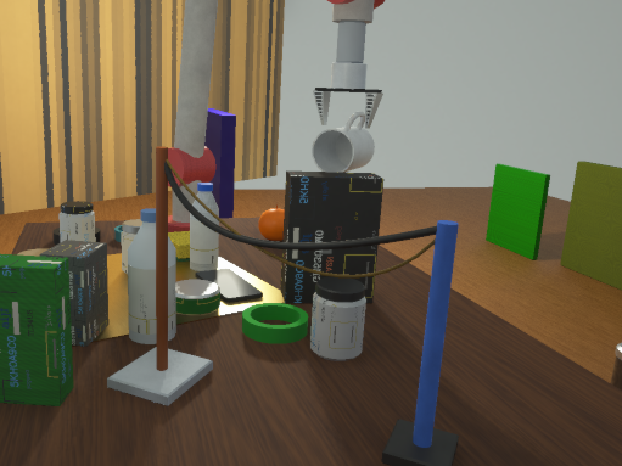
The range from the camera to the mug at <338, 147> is 113.4cm.
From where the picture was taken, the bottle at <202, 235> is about 110.2cm away.
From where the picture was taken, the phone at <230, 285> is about 103.1cm away.
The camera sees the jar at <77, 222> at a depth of 111.6cm.
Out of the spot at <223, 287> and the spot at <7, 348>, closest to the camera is the spot at <7, 348>.
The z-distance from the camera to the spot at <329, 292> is 77.6cm.
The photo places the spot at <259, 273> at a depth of 114.0cm.
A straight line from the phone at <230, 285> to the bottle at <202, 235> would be 13.0cm long.
